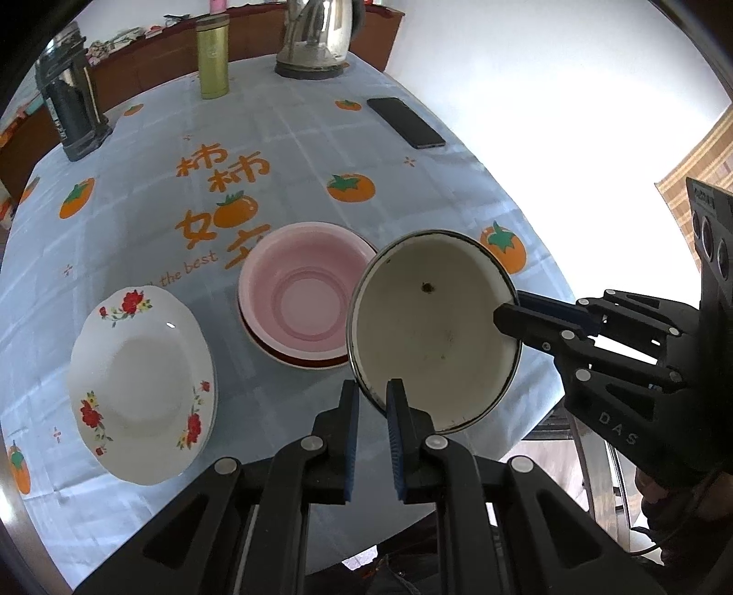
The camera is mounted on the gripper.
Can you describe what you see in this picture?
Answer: A black gripper and another black robot arm are at a table with a blue, orange-fruit-patterned cloth, where the arm holds a cream bowl near a pink bowl and a floral plate, with a phone, a kettle and other containers farther back.
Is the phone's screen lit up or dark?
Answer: It's dark.
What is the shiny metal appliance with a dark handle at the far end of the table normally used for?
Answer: Boiling water.
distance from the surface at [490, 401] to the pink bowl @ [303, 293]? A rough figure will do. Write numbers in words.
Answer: nineteen centimetres
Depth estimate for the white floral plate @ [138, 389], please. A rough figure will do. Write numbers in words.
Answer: nineteen centimetres
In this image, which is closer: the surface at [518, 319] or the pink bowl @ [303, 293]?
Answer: the surface at [518, 319]
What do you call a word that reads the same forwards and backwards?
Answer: It's called a palindrome.
